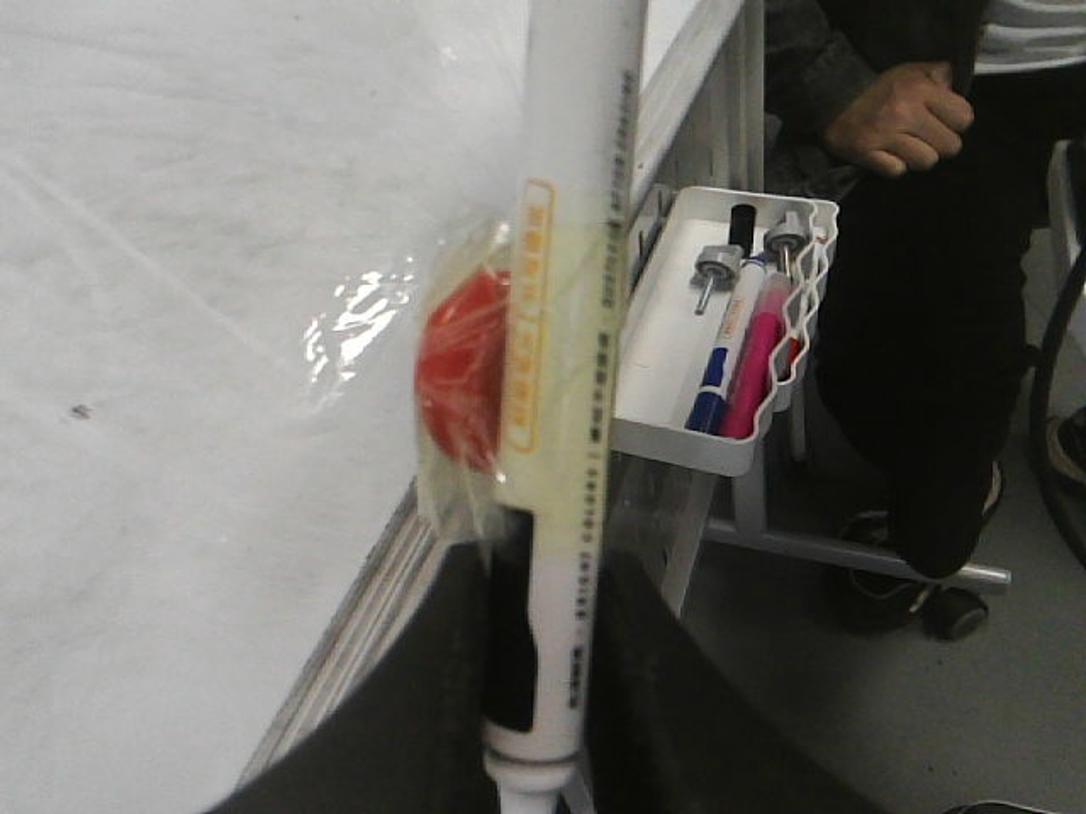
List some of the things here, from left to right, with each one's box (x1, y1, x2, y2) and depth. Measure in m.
- white plastic tray: [611, 187, 837, 477]; 0.468 m
- blue and white marker: [686, 256, 765, 434]; 0.421 m
- metal bolt: [692, 244, 743, 315]; 0.500 m
- pink marker: [719, 271, 791, 439]; 0.464 m
- metal bolt: [764, 210, 809, 283]; 0.512 m

